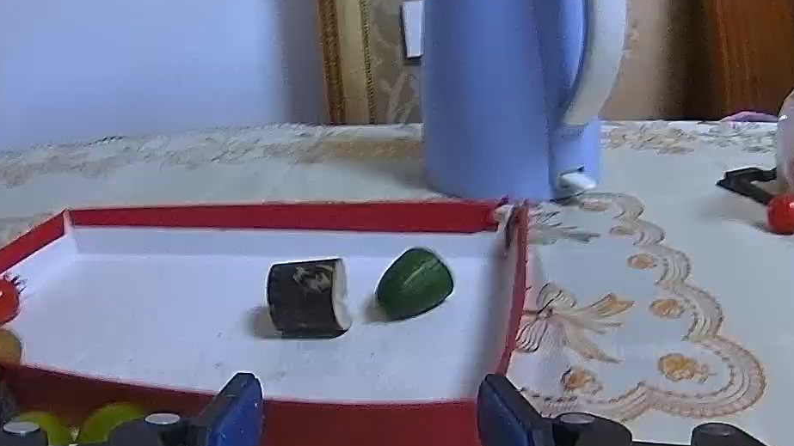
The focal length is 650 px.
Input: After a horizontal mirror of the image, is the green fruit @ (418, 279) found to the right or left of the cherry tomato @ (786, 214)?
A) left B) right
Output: B
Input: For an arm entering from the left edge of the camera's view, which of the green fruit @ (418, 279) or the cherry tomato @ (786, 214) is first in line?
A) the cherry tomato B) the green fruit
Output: B
